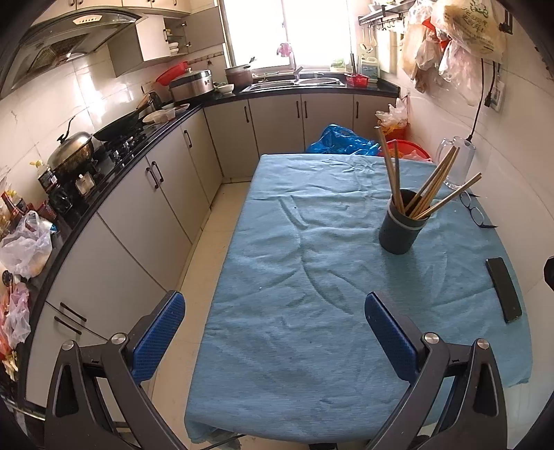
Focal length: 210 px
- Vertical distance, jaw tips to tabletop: 20 centimetres
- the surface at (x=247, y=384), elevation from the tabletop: 0 centimetres
